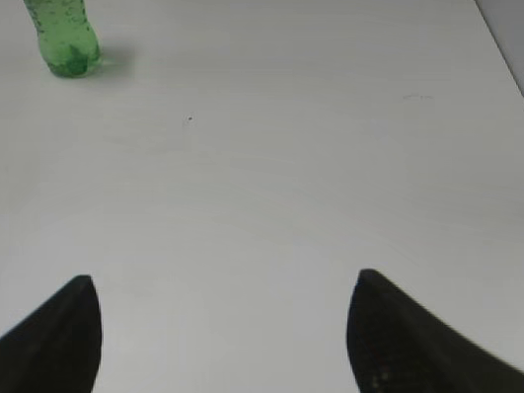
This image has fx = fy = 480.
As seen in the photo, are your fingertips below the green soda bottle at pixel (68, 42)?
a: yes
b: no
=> a
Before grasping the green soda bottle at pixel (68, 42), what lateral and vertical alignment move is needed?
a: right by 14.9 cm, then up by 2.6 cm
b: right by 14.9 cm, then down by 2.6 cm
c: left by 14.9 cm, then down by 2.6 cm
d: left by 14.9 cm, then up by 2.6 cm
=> d
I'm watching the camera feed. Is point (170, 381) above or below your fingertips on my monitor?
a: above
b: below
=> b
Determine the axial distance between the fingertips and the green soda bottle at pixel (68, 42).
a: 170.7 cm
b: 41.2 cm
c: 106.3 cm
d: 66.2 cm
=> b
